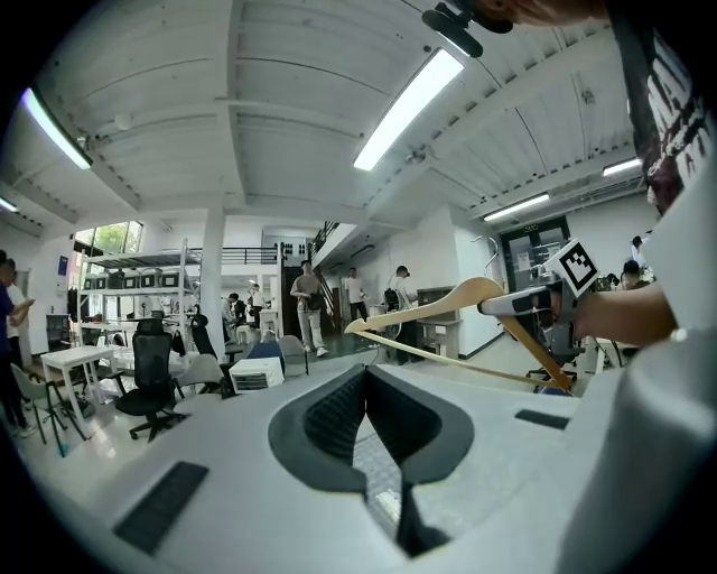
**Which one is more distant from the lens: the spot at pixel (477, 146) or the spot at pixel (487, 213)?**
The spot at pixel (487, 213).

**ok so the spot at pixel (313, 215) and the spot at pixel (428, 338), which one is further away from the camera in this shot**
The spot at pixel (428, 338).

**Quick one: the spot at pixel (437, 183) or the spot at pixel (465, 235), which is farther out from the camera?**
The spot at pixel (465, 235).

